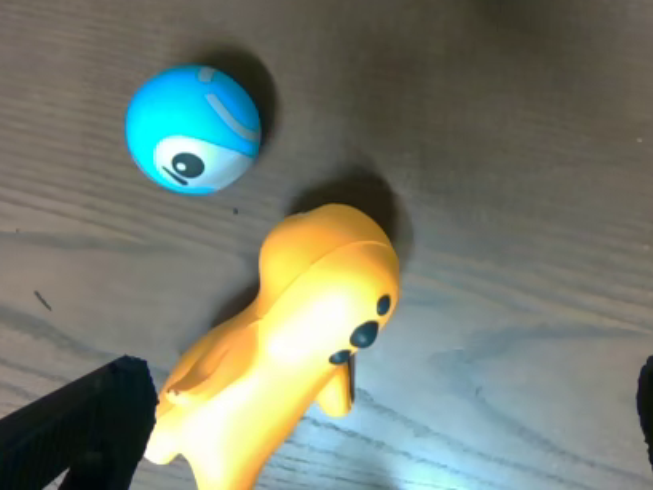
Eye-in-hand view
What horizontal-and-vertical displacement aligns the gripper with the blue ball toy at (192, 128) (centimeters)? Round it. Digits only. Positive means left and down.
(8, -1)
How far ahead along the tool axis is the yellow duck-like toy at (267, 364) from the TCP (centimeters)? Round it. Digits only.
9
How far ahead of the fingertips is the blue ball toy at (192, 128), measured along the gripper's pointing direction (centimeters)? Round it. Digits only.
14
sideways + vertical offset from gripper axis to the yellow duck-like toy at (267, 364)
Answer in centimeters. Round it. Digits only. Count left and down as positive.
(5, 8)
